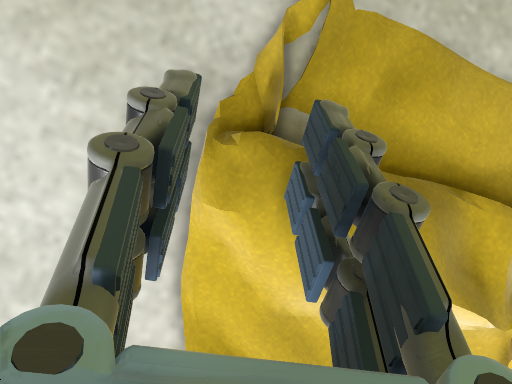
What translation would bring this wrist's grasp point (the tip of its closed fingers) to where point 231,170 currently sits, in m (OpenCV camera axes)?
(-0.009, -0.001, 0.050)

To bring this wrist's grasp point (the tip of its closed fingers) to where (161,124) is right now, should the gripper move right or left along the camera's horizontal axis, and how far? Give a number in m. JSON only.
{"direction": "left", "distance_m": 0.022}

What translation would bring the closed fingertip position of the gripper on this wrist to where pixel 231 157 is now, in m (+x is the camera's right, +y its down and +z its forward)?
(-0.009, -0.007, 0.051)

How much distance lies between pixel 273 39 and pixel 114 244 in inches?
7.00

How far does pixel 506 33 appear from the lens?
247 mm

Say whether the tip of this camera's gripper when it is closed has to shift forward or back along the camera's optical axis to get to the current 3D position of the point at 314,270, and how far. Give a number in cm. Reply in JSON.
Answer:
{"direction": "back", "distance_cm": 2.2}

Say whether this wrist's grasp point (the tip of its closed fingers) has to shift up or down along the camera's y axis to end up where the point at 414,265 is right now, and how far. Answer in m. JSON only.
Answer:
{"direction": "down", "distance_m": 0.025}

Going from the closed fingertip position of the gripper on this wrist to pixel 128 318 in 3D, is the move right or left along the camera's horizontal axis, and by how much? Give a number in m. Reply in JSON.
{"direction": "left", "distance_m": 0.029}

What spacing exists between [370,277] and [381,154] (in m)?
0.046

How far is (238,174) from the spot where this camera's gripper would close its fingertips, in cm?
4.9

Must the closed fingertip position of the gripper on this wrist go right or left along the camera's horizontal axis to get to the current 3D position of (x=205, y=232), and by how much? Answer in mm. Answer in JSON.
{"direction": "left", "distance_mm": 23}

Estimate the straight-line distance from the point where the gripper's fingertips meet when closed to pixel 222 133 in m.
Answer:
0.066

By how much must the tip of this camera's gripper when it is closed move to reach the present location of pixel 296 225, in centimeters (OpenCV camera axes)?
(1.9, 2.3, 0.7)

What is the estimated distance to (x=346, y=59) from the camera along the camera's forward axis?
9.03 inches

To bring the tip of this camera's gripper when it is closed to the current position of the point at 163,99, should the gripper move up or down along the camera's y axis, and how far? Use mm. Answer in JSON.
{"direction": "up", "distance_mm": 18}

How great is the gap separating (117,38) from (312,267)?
6.41 inches

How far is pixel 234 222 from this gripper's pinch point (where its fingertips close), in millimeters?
53

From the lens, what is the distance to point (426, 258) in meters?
0.084

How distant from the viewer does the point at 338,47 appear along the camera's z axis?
227 mm

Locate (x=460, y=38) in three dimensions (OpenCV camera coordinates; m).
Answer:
(0.124, -0.093, 0.242)
